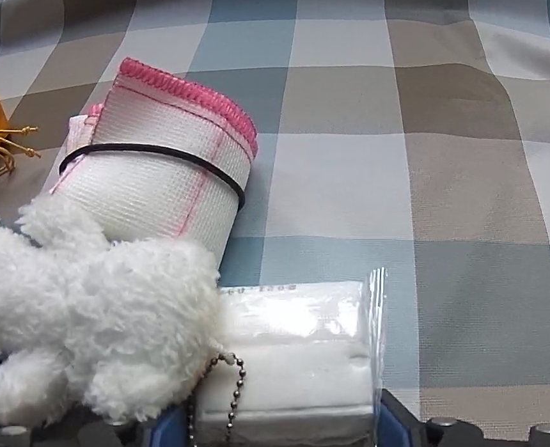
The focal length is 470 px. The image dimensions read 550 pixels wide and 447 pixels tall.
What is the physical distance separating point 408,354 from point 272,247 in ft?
0.233

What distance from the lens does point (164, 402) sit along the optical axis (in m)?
0.121

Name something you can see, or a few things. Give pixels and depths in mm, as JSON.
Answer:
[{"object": "white padded packet", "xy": [295, 355], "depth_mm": 127}, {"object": "white plush toy", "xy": [77, 311], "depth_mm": 131}, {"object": "pink-edged cloth roll", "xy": [160, 182], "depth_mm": 170}]

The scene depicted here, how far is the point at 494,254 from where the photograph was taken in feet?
0.608

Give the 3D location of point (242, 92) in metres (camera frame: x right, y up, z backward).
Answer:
(-0.019, 0.075, -0.265)

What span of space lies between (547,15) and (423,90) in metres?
0.154

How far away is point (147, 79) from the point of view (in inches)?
7.12

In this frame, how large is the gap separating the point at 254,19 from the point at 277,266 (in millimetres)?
205

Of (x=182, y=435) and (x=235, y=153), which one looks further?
(x=235, y=153)

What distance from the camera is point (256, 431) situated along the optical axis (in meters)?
0.120

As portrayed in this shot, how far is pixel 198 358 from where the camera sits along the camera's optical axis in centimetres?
12.4

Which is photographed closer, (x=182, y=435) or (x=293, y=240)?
(x=182, y=435)

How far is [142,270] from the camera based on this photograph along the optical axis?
0.133m

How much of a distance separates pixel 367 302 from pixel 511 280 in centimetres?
7.9

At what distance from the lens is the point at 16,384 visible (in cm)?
11.8

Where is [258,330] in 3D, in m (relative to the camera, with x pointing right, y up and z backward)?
(-0.005, -0.030, -0.134)

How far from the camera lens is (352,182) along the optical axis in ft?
0.707

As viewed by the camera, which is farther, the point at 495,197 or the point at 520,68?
the point at 520,68
